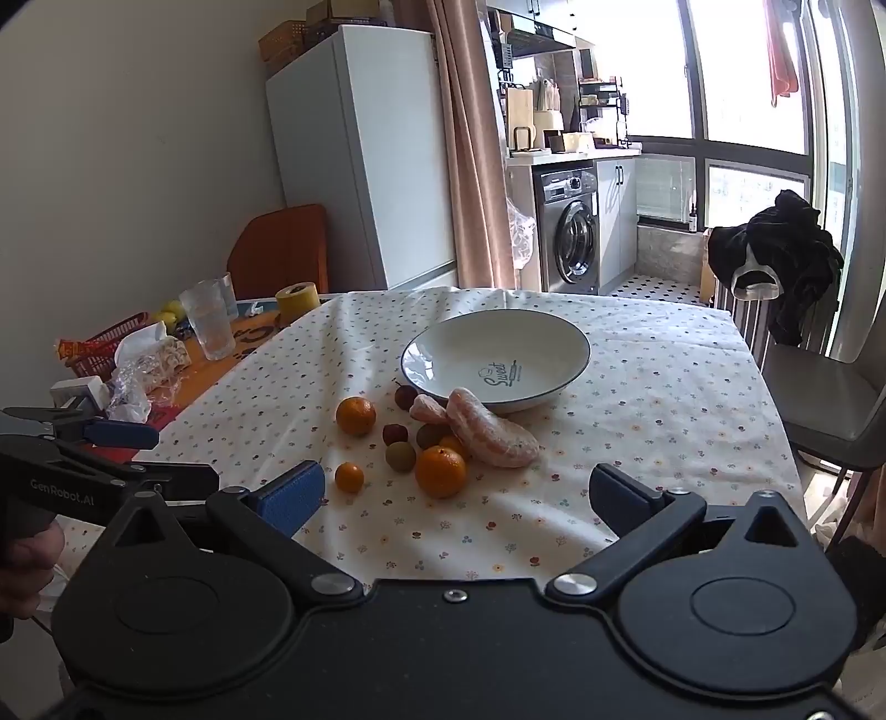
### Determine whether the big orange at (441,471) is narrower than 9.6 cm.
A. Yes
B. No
A

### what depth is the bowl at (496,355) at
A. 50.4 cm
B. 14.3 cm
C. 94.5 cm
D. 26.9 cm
A

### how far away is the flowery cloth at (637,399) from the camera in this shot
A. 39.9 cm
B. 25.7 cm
A

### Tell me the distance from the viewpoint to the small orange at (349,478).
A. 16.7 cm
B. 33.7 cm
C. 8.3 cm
B

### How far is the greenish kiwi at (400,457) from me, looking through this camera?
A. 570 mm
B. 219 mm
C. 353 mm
C

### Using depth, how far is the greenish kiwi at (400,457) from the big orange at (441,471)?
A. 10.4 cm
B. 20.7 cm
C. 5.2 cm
C

